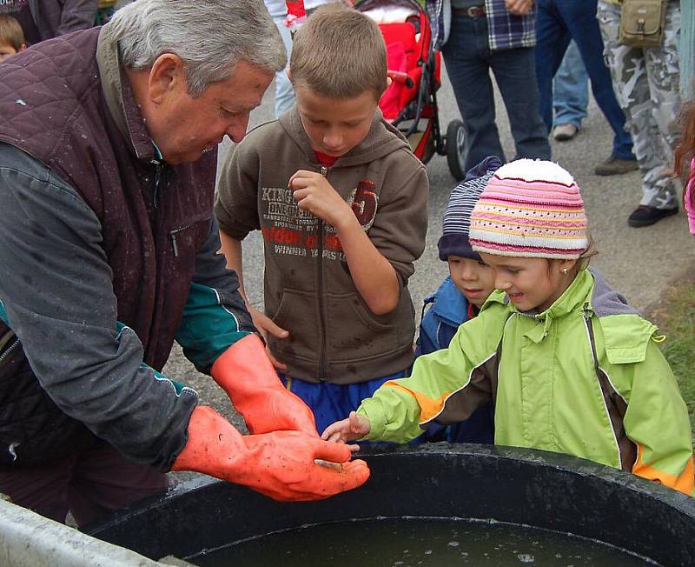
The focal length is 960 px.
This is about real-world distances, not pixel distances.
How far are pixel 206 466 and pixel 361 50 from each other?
114cm

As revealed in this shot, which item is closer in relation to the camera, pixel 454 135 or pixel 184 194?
pixel 184 194

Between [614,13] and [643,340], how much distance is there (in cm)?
271

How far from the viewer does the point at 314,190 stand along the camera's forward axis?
7.66 ft

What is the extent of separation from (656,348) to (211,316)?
3.21 ft

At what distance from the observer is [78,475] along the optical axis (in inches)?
88.5

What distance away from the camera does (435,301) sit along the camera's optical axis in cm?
270

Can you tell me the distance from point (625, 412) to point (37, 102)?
1323mm

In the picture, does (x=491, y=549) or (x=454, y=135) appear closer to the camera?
(x=491, y=549)

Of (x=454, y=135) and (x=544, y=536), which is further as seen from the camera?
(x=454, y=135)

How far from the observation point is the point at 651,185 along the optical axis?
464cm

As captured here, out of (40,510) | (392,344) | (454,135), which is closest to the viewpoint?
(40,510)

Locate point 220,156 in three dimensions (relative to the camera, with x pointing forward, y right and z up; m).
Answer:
(6.84, -0.90, 0.90)

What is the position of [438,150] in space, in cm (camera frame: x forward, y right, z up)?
(542, 51, 75)

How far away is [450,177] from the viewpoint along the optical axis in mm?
5766

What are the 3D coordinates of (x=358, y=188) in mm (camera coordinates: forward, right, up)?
(2484, 28, 245)

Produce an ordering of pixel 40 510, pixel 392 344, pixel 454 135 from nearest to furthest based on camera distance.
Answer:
pixel 40 510 → pixel 392 344 → pixel 454 135

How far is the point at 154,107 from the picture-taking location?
1.73 metres

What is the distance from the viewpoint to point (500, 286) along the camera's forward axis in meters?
2.14

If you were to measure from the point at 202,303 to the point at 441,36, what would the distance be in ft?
8.75

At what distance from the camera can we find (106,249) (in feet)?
5.90

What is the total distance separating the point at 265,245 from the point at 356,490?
84 cm

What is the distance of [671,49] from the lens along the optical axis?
408cm
